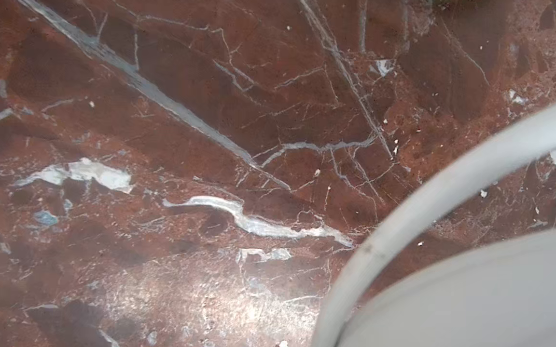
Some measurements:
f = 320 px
- Guess how far the spot at pixel (349, 173) is from the lens. Report lengths in centimeters.
- 22.2 centimetres.
- Less than 30 centimetres from the camera: is that where the spot at pixel (172, 0) is? Reply YES or NO.
- YES.
- Which has the larger distance to the camera, the spot at pixel (555, 223) or the spot at pixel (165, 244)?
- The spot at pixel (555, 223).
- Looking at this photo, what's the depth of the spot at pixel (120, 180) (centimeters)?
- 20.5 centimetres.
- From where this photo was taken, how far away is the spot at pixel (466, 91) (centimeters)?
- 22.8 centimetres.
- depth of the spot at pixel (272, 277)
Report lengths in centimeters.
- 22.2 centimetres.
